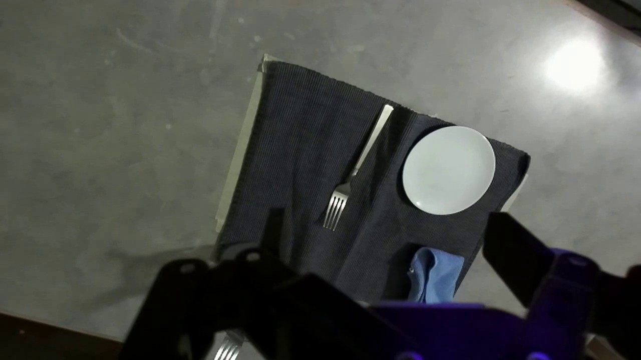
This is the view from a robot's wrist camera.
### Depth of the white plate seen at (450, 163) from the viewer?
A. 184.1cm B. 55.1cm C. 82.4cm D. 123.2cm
B

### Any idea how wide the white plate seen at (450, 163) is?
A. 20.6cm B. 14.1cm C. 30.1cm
B

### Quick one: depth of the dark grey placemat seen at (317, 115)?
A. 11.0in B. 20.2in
B

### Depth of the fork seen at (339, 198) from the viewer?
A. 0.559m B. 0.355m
A

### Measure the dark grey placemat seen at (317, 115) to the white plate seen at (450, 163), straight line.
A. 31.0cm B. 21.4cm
B

